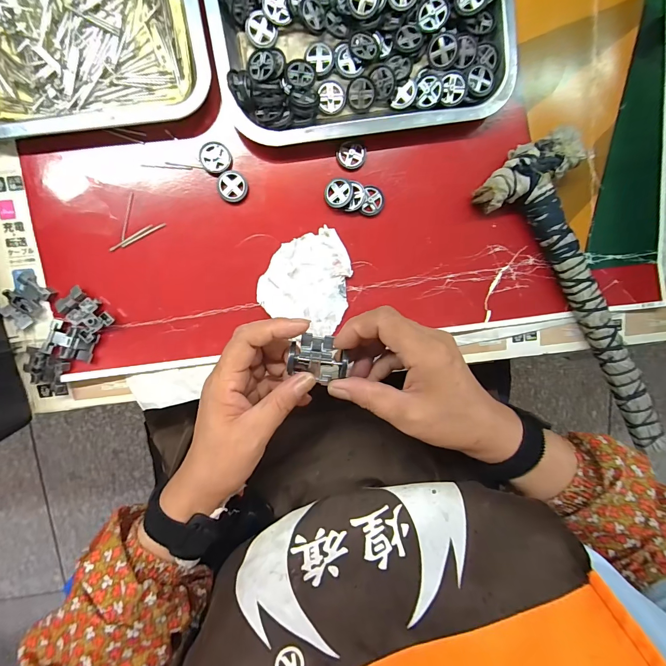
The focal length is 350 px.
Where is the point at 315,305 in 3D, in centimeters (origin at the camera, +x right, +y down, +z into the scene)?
(-1.8, -2.7, 34.7)

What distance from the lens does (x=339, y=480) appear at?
32.0 cm

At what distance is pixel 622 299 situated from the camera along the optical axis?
0.374m

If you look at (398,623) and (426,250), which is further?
(426,250)

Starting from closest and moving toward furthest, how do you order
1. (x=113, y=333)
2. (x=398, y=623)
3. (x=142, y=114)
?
(x=398, y=623) → (x=142, y=114) → (x=113, y=333)

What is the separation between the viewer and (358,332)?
265mm

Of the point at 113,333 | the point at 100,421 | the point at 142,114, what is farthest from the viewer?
the point at 100,421

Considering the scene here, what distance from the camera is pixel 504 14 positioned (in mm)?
308

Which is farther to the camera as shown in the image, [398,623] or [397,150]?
[397,150]

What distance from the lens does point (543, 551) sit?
0.213m

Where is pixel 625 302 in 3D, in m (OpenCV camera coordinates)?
(0.310, -0.032, 0.372)

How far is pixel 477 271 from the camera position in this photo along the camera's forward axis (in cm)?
35.9

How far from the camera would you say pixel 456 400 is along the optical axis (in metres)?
0.243

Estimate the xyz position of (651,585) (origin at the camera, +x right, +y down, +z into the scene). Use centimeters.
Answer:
(23.0, 18.2, 25.4)

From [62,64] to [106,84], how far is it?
0.113ft

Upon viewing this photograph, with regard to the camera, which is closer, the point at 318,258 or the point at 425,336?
the point at 425,336

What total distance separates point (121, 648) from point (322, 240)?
362 mm

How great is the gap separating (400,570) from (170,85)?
42.2 cm

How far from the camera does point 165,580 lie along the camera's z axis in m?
0.269

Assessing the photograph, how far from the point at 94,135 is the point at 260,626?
0.397 metres

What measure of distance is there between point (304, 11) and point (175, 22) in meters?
0.109

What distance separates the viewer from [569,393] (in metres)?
1.106

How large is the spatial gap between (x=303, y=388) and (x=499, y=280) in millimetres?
232
